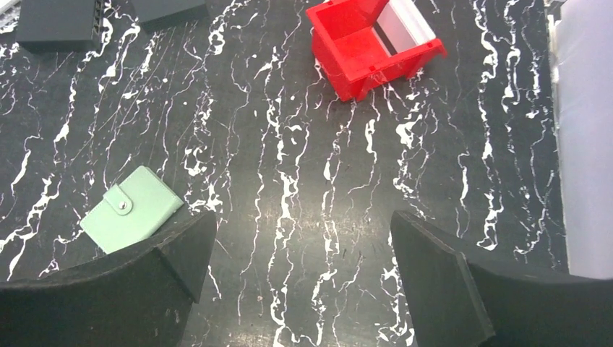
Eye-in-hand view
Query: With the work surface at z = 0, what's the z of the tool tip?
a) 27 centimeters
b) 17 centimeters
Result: a
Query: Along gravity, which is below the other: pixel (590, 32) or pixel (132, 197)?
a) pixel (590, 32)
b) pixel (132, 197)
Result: b
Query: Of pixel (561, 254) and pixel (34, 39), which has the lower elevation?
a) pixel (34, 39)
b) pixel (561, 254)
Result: b
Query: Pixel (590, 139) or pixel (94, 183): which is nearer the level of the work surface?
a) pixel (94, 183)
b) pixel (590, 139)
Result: a
